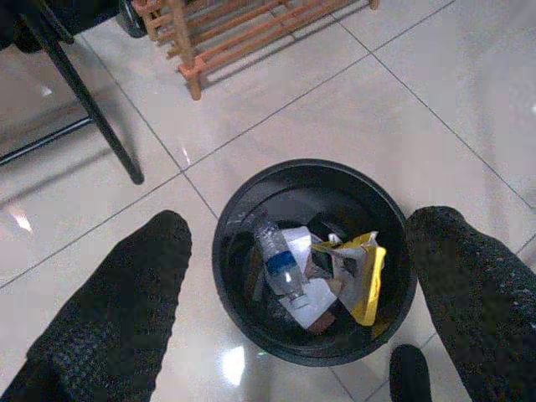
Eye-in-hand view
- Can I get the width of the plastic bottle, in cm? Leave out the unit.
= 4.8
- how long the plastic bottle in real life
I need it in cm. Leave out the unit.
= 16.0
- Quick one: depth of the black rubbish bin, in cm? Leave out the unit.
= 53.8
